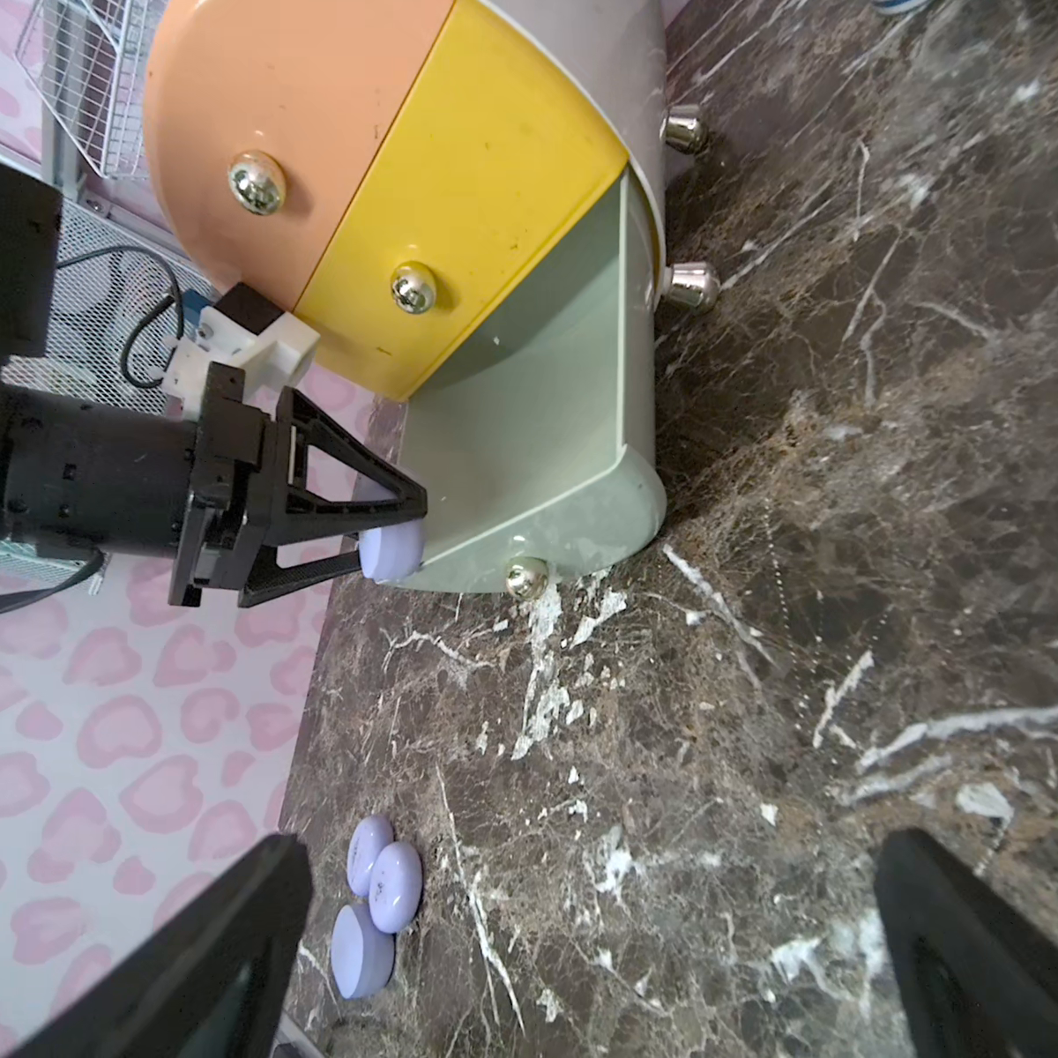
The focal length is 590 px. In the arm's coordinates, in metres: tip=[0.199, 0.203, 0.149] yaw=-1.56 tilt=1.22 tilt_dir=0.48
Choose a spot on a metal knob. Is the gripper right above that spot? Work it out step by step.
Metal knob: pixel (252, 178)
Where the gripper would land: (964, 886)
Error right in the picture ≈ -0.105 m
Error up in the picture ≈ 0.223 m
Picture right, in the arm's axes = (cos(yaw), sin(yaw)) = (cos(-1.56), sin(-1.56)) = (0.011, -1.000)
Picture up, in the arm's axes = (-sin(yaw), cos(yaw)) = (1.000, 0.011)
Move = error right × picture right + error up × picture up = -0.105 × (0.011, -1.000) + 0.223 × (1.000, 0.011) = (0.222, 0.107) m
New position = tip + move = (0.199, 0.203) + (0.222, 0.107) = (0.421, 0.310) m
Distance to move = √(0.222² + 0.107²) = 0.246 m
Lined up (within 0.02 m)? 0.246 ≥ 0.02, so no
